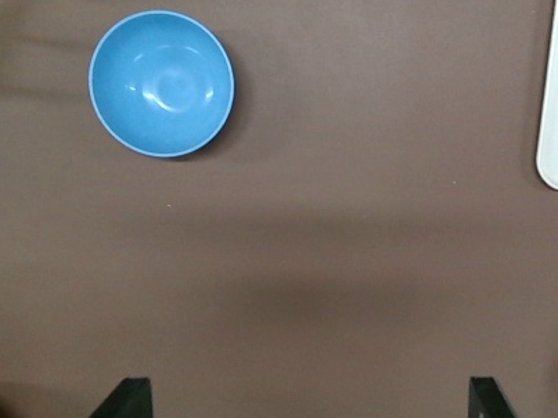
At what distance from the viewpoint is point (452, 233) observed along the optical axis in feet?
1.85

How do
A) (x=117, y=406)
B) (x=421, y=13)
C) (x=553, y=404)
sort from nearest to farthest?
(x=117, y=406) < (x=421, y=13) < (x=553, y=404)

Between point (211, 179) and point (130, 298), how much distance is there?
6.29 inches

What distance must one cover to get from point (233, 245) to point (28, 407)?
30.1 cm

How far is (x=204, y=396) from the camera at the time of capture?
2.048 feet

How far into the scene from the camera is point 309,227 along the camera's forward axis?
577 millimetres

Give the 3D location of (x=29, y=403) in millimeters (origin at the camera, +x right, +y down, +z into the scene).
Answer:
(-277, 217, 646)

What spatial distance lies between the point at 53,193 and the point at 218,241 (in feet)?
0.59

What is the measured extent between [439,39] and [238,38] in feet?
0.68

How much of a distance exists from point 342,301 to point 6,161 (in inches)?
15.18

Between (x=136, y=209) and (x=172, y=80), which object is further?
(x=136, y=209)

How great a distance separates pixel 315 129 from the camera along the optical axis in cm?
55.8

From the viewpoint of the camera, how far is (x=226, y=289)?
0.60 metres

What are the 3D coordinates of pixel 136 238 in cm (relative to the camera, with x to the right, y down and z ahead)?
(-15.1, 3.1, 59.9)

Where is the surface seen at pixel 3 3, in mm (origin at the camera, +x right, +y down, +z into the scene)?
(-277, -209, 568)

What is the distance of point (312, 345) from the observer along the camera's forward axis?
0.60 m

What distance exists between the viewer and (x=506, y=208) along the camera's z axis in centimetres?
55.2

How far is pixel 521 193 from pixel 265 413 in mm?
376

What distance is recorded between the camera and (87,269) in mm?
610

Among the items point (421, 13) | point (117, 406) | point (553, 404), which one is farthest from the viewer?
point (553, 404)

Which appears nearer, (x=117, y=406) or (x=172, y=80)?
(x=117, y=406)

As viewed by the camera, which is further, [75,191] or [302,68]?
[75,191]

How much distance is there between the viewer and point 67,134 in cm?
58.6
